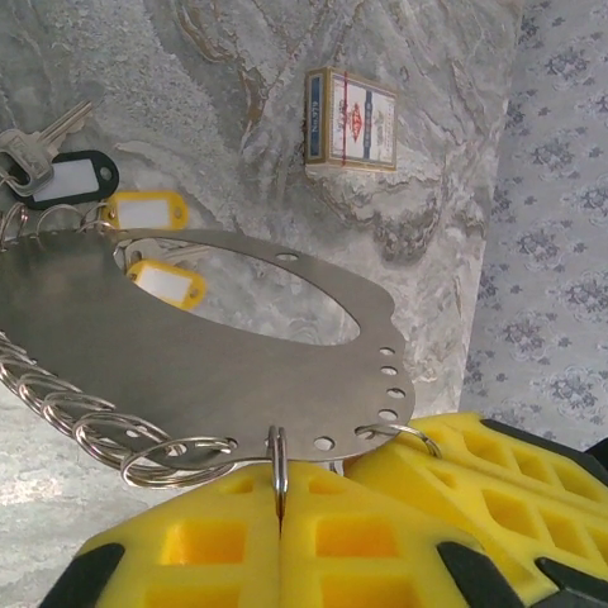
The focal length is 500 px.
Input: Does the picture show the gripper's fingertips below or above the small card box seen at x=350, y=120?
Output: In the picture, the gripper's fingertips are below the small card box seen at x=350, y=120.
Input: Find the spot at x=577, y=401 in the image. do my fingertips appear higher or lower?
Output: The fingertips are lower in the image.
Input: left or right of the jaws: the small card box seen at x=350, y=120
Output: Right, no doubt.
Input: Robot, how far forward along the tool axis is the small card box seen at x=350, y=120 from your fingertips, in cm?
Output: That'd be 27.9 cm.
